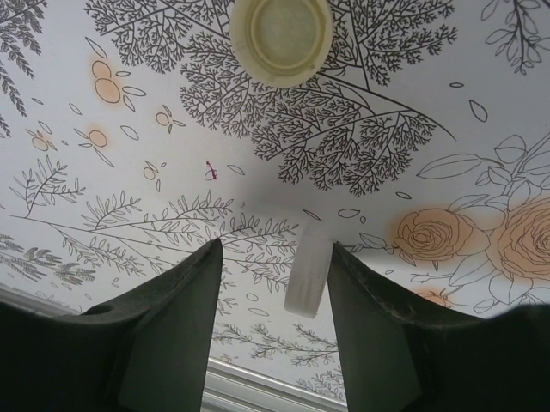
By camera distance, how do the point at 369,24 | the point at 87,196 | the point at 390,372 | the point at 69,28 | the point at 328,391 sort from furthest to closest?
the point at 328,391 → the point at 87,196 → the point at 69,28 → the point at 369,24 → the point at 390,372

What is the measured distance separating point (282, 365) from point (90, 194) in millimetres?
147

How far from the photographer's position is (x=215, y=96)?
125 mm

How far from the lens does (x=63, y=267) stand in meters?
0.207

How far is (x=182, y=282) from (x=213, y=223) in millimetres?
65

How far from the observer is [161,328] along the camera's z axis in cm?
7.0

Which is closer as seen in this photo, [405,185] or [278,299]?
[405,185]

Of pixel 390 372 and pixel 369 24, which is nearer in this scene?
pixel 390 372

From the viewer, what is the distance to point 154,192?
0.157 meters

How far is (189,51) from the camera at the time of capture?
0.118 metres

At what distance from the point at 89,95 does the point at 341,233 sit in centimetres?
11.9

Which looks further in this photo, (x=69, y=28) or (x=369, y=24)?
(x=69, y=28)

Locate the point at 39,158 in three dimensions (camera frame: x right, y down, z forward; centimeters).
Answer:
(-11.6, -2.3, 16.3)

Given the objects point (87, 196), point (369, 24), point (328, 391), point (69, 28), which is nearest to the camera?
point (369, 24)

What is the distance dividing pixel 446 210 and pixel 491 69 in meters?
0.051

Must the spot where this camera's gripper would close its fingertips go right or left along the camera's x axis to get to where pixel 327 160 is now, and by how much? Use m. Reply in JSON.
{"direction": "right", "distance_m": 0.021}

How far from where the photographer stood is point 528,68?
0.320 feet

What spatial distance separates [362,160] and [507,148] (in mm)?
47

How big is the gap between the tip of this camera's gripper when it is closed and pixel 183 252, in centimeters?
5.3

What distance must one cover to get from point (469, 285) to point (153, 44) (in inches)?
6.20

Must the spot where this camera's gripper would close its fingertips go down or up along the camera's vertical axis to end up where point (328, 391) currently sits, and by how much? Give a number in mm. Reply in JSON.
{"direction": "down", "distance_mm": 98}

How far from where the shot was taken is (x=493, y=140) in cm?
11.0

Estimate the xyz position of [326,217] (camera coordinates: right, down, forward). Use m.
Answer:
(0.021, 0.005, 0.141)

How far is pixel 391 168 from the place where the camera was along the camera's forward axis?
12.3cm

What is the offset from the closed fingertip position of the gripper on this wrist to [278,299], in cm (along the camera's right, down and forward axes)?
(0.2, 3.0, 2.6)

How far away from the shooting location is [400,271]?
0.147 m

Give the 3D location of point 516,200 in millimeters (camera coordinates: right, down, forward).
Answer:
(85, -2, 119)
